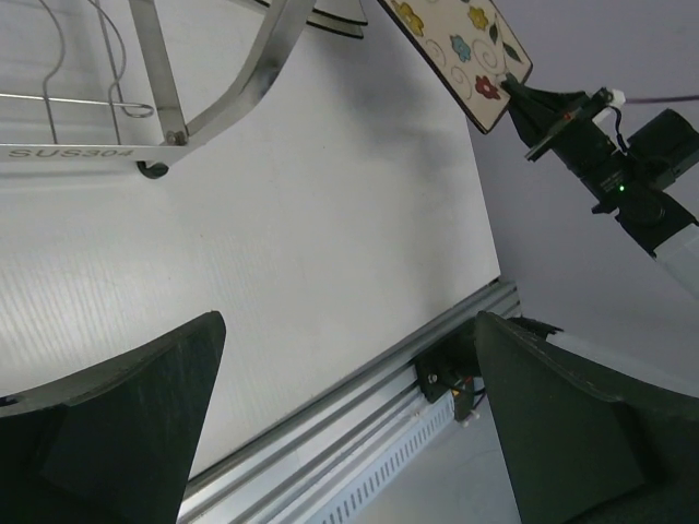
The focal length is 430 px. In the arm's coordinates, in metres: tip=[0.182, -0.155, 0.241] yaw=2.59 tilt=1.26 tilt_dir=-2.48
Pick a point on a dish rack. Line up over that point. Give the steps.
Dish rack: pixel (170, 137)
Where the gripper would land: (107, 339)
Error right in the picture ≈ 0.004 m
Error up in the picture ≈ 0.136 m
Picture right, in the arm's axes = (cos(yaw), sin(yaw)) = (cos(2.59), sin(2.59)) = (-0.852, 0.524)
Picture up, in the arm's axes = (-sin(yaw), cos(yaw)) = (-0.524, -0.852)
Move = error right × picture right + error up × picture up = 0.004 × (-0.852, 0.524) + 0.136 × (-0.524, -0.852) = (-0.075, -0.114) m
New position = tip + move = (0.182, -0.155) + (-0.075, -0.114) = (0.107, -0.269) m
Length of the move = √((-0.075)² + (-0.114)²) = 0.136 m
Already lined up (within 0.02 m)? 0.136 ≥ 0.02, so no
